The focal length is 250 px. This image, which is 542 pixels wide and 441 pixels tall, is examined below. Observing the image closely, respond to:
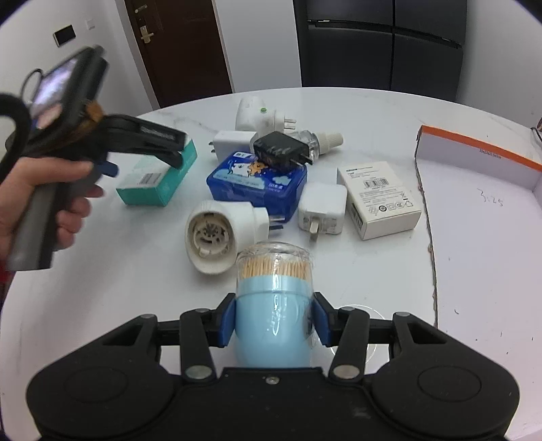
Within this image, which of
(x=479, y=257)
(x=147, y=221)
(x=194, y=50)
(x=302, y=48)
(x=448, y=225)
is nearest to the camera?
(x=479, y=257)

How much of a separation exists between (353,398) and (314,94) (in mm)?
495

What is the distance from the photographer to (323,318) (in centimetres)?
10.5

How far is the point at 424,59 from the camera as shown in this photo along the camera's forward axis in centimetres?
83.0

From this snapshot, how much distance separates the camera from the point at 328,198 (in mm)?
214

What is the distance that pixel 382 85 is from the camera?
101.2 centimetres

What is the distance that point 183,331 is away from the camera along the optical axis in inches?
3.09

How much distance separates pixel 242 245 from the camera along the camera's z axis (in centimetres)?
19.2

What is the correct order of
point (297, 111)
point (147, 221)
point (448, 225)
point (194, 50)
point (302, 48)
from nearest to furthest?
1. point (448, 225)
2. point (147, 221)
3. point (297, 111)
4. point (302, 48)
5. point (194, 50)

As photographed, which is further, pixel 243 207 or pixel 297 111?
pixel 297 111

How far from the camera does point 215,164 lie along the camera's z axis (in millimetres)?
313

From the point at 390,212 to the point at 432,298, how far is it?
8.0 cm

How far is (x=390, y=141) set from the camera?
12.04 inches

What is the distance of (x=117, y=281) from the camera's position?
22.1 cm

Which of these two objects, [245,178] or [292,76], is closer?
[245,178]

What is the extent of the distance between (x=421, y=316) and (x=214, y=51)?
2.21 meters

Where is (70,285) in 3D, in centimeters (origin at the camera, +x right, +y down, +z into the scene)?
(-23.7, 5.5, 22.3)

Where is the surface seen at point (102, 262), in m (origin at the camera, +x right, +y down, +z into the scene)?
(-0.192, 0.026, 0.238)

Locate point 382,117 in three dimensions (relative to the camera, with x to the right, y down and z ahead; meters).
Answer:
(0.179, -0.196, 0.351)

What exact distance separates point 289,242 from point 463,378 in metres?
0.19

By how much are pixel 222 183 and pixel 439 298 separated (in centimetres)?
22.0

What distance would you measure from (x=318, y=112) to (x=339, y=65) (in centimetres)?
88.7

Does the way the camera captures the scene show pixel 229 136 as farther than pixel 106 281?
Yes
